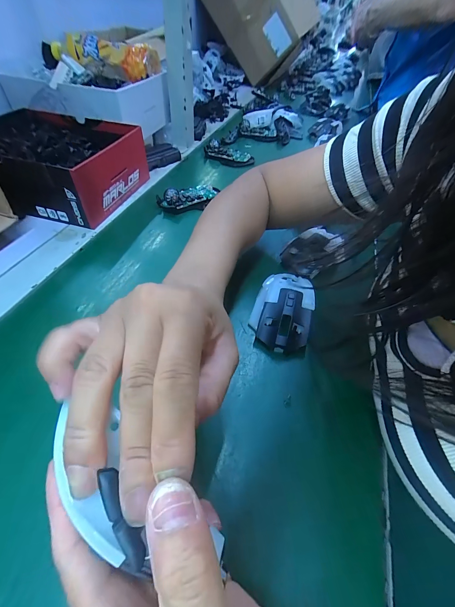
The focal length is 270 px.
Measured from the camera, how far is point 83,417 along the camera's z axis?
0.11 m

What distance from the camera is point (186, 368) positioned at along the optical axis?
0.367ft

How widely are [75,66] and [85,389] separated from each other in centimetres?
67.8

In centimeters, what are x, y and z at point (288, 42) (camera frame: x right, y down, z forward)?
(18.9, -81.2, 85.3)

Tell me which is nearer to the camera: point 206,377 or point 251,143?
point 206,377

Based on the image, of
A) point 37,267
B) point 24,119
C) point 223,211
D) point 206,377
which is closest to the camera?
point 206,377

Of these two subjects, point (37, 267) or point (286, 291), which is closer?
point (286, 291)

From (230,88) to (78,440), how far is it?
1137 millimetres

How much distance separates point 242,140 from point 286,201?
0.47 m

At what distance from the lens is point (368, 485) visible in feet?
0.75

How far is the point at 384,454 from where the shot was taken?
9.30 inches

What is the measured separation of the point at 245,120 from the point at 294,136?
0.423 ft

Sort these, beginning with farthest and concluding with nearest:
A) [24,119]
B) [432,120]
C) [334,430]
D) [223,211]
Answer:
1. [24,119]
2. [223,211]
3. [334,430]
4. [432,120]

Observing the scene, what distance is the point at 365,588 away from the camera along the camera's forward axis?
7.38 inches

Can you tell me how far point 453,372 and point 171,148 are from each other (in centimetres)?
60.7

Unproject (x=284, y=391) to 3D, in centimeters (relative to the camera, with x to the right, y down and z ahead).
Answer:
(5.9, 9.0, 28.2)

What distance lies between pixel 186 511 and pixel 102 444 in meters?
0.04

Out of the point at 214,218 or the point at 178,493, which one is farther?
the point at 214,218

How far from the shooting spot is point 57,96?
481 millimetres

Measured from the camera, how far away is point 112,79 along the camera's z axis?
0.54 meters

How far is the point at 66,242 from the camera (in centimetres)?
39.4

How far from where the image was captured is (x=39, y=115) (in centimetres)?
50.0

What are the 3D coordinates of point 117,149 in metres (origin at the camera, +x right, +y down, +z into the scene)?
(-0.168, -0.236, 0.419)
